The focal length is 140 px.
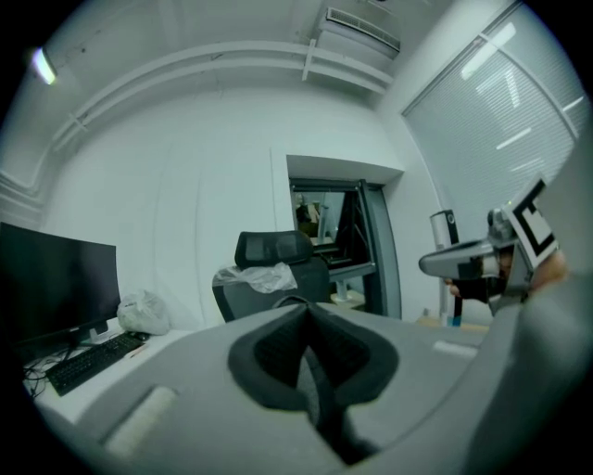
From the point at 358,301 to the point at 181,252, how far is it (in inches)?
77.47

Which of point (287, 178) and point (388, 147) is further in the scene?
point (388, 147)

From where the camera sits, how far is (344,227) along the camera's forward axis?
1676 millimetres

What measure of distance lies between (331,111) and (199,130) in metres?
1.247

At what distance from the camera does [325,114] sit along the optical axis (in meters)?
1.109

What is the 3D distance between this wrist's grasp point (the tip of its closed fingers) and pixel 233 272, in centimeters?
45.4

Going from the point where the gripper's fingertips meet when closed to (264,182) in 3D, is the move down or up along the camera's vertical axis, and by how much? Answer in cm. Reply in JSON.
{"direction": "up", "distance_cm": 40.5}

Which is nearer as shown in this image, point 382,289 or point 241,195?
point 241,195

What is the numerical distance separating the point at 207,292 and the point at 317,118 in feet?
5.338

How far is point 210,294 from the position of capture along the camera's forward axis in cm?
68.9

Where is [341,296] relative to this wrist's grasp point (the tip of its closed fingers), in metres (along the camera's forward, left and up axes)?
(1.795, -0.581, -0.823)

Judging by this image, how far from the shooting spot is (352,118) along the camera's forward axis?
1.198 metres

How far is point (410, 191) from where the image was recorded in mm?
1181

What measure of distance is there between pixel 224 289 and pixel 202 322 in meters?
0.479

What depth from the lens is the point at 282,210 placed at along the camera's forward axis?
849 mm

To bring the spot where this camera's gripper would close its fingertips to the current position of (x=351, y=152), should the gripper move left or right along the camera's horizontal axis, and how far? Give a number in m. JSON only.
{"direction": "right", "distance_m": 0.429}

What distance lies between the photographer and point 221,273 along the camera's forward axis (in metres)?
0.460

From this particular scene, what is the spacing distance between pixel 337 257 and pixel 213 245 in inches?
52.24

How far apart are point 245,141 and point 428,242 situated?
179.4 cm

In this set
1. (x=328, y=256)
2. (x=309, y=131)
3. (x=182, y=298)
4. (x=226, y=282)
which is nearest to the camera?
(x=226, y=282)

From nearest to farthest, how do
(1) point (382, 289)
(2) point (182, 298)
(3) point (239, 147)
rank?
1. (2) point (182, 298)
2. (3) point (239, 147)
3. (1) point (382, 289)

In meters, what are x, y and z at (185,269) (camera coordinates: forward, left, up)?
(0.683, 0.683, -0.197)

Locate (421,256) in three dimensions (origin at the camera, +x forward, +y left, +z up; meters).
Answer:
(1.129, -1.188, -0.201)

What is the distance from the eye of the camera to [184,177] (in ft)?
2.495

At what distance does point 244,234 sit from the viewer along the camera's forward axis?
56.9 centimetres

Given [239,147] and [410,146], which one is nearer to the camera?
[239,147]

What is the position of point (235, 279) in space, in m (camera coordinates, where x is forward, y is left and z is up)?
(0.473, 0.238, -0.159)
